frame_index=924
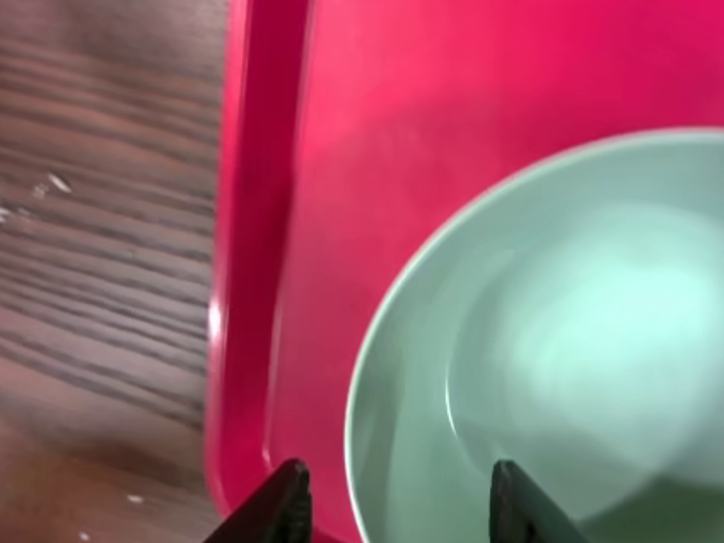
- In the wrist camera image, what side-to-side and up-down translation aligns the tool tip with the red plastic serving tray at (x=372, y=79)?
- Left: 0.7 centimetres, up: 5.9 centimetres.
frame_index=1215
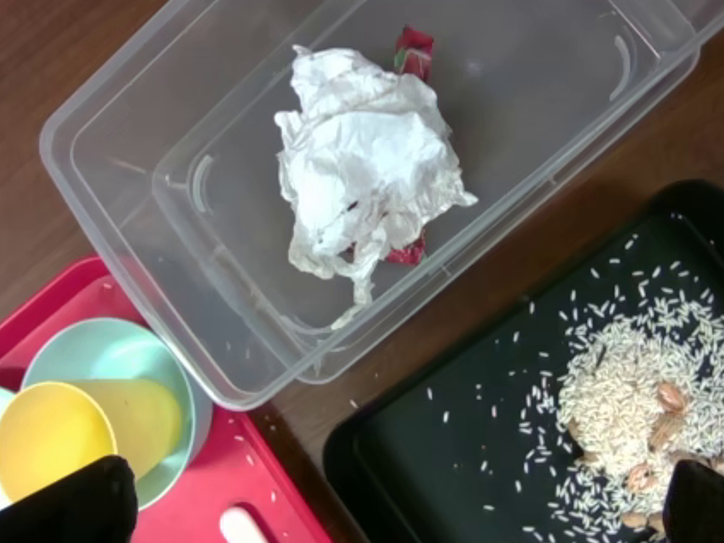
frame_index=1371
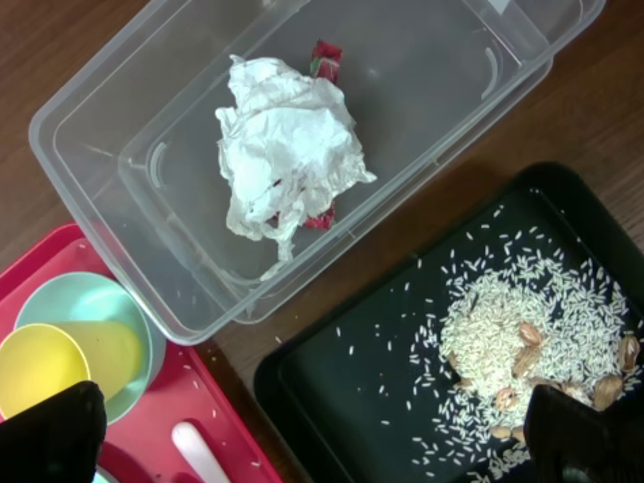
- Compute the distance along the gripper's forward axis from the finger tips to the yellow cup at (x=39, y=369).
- 17.7 centimetres.
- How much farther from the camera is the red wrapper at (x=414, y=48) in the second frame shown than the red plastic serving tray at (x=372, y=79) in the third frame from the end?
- 17.9 centimetres.
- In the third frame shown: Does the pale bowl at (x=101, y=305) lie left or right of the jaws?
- Left.
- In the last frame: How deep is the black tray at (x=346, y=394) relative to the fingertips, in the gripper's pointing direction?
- 19.5 centimetres.
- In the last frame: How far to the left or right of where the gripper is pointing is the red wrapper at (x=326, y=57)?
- Right: 0.6 centimetres.
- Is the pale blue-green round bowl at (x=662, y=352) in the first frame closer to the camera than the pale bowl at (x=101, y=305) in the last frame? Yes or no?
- Yes.
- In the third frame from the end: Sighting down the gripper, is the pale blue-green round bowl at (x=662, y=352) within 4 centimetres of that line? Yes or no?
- No.
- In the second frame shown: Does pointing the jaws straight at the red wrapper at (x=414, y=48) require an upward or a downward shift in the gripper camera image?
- Up.
